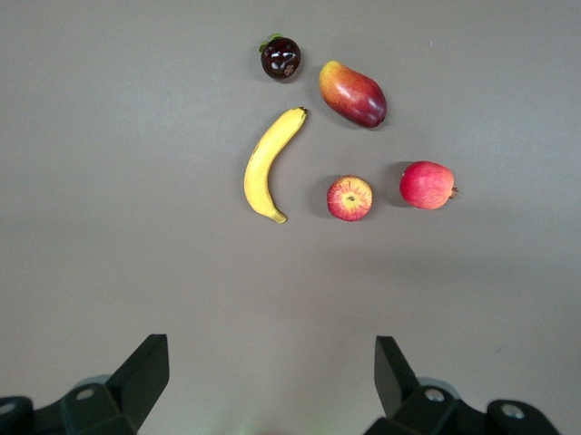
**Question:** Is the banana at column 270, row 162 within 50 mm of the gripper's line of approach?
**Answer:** no

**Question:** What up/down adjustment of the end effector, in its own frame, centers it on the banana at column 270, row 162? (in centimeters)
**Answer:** 12.1 up

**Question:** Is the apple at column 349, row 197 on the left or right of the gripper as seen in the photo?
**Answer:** right

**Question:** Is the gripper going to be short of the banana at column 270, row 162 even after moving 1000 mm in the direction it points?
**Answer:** no

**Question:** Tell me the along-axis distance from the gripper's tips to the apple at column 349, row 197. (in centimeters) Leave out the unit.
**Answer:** 37.9

